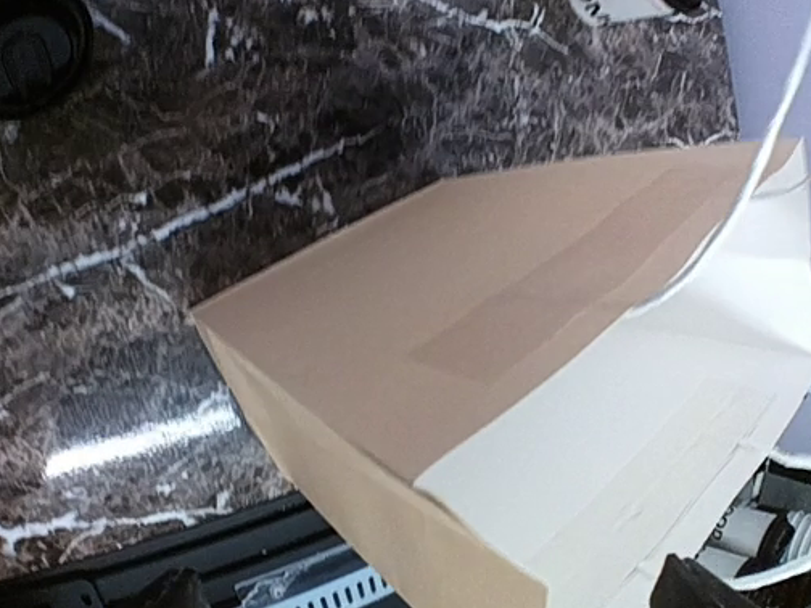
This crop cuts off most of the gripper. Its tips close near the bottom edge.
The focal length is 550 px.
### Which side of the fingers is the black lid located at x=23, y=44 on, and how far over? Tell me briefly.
Should be 239 millimetres to the left.

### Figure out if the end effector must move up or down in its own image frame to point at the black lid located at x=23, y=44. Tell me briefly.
Go up.

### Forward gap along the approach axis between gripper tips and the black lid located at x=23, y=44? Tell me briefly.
222 millimetres.

